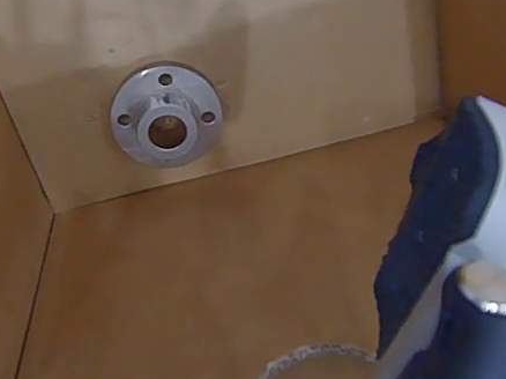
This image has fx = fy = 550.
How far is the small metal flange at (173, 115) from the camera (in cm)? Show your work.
Physical span: about 5.6 cm
Opposite edges: (110, 115), (222, 115)
Span in pixels = 222 - 110 = 112 px
Depth = focal length * physical span / span in pixels = 550 * 5.6 / 112 = 27.5 cm
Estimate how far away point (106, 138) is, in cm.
28.7
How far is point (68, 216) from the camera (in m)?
0.298
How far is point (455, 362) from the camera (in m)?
0.066
